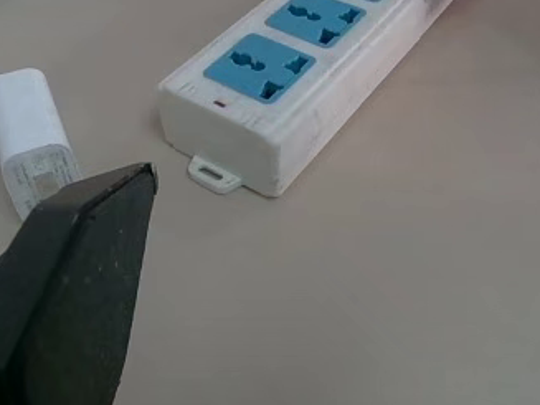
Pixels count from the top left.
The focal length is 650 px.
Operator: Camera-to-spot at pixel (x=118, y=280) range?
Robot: Approximately 3.4 inches
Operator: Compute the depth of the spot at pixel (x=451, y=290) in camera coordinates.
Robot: Approximately 8.9 inches
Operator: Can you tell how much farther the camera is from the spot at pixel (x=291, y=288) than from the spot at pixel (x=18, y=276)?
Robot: Approximately 6.2 inches
